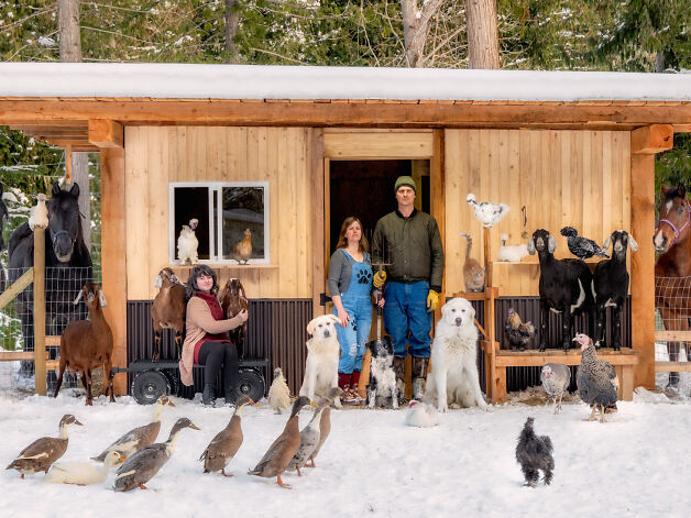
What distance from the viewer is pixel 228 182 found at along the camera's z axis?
877cm

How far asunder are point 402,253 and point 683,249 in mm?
3251

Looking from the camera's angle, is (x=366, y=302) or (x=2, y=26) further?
(x=2, y=26)

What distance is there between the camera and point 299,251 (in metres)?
8.83

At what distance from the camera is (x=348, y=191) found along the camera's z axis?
11.7m

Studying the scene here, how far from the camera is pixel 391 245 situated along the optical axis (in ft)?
27.5

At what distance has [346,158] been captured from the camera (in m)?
8.97

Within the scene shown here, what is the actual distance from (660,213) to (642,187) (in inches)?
25.1

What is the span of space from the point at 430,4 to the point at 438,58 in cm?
238

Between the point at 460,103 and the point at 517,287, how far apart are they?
2.00 meters

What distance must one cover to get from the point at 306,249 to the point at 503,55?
1125 centimetres

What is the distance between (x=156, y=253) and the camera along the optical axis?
8714 millimetres

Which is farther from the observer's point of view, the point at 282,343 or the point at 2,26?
the point at 2,26

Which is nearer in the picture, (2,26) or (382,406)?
(382,406)

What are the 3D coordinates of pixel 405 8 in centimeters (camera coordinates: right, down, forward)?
(109, -456, 1590)

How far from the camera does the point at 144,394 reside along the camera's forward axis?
8.26 metres

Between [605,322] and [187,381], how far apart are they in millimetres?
4189

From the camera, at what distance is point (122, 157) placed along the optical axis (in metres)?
8.69

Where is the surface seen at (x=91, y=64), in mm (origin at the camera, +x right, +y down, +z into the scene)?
(-2304, -1770, 8005)

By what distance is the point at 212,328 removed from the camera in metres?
8.03

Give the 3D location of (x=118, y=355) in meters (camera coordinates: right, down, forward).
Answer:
(-2.22, 0.95, 8.63)
